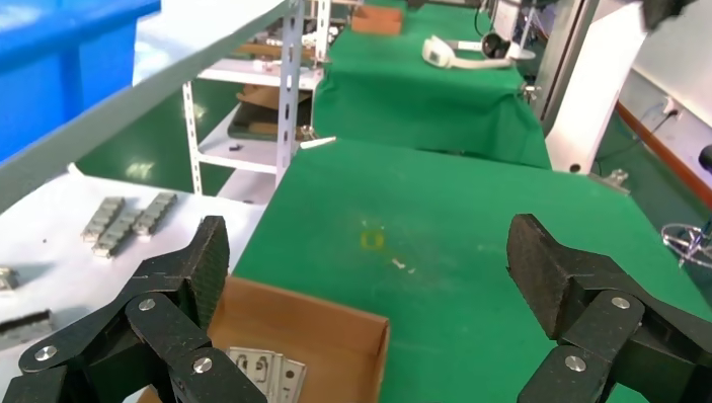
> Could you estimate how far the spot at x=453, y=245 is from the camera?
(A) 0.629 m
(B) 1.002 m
(A) 0.629 m
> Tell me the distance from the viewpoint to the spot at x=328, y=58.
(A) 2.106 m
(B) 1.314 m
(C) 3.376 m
(B) 1.314 m
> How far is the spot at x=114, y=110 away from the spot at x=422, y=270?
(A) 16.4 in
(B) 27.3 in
(A) 16.4 in
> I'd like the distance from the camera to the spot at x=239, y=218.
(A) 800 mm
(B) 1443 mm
(A) 800 mm
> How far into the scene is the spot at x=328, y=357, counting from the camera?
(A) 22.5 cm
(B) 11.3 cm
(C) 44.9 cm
(C) 44.9 cm
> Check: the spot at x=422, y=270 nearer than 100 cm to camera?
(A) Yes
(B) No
(A) Yes
